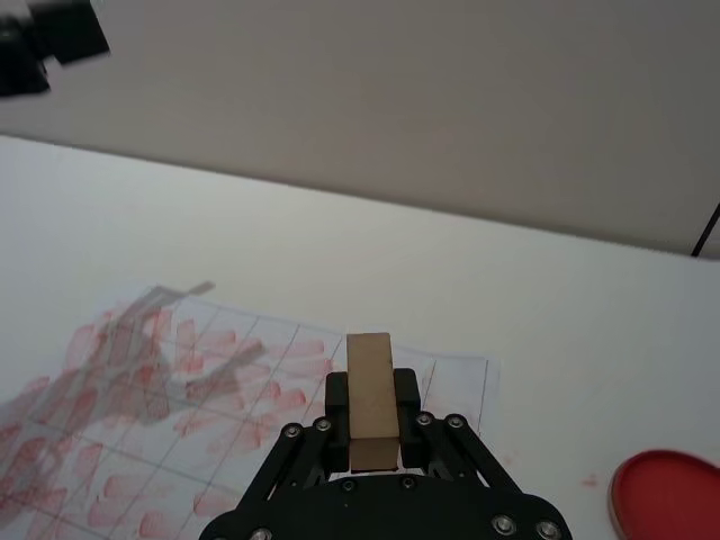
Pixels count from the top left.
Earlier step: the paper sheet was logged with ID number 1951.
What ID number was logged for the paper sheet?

The paper sheet was logged with ID number 1951.

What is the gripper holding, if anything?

The gripper is holding a brown rectangular block between its fingers.

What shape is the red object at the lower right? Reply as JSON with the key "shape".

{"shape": "round"}

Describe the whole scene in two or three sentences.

A black robot gripper is above a white surface, with a sheet of paper marked with grid lines and many red smudges lying on it. A red round object sits at the lower right, and a plain wall is behind the surface. A shadow falls across the left part of the paper.

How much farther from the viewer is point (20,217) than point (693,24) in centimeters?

Estimated 11.4 cm.

